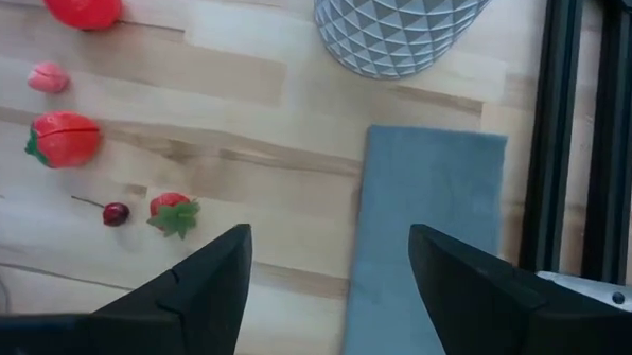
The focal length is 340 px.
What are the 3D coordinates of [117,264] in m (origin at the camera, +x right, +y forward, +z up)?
(-0.166, 0.282, -0.073)

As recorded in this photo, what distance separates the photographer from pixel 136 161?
29.3 cm

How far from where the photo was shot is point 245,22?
0.315 metres

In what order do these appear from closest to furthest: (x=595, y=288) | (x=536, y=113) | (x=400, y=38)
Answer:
1. (x=400, y=38)
2. (x=595, y=288)
3. (x=536, y=113)

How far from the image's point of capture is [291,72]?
12.25 inches

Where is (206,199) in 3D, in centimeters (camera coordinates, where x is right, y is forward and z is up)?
(-9.4, 29.2, -1.9)

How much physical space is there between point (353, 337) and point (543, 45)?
31.3 centimetres

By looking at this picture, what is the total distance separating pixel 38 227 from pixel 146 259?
96 mm

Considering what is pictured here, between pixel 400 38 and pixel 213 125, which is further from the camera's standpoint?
pixel 213 125

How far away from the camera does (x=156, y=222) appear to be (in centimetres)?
25.8

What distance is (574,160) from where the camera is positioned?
312mm

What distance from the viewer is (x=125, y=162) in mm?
293

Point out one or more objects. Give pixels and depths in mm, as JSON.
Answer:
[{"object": "strawberry", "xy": [173, 214], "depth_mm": 263}, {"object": "white potted plant", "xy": [399, 28], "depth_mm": 225}, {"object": "cherry", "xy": [113, 214], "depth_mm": 271}, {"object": "grey slab", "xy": [420, 187], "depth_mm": 290}]

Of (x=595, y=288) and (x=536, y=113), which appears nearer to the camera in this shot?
(x=595, y=288)

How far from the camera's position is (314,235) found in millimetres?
293

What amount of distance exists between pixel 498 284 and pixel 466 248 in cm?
2.0

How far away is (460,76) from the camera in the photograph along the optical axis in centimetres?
31.9

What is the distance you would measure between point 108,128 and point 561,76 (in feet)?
1.317
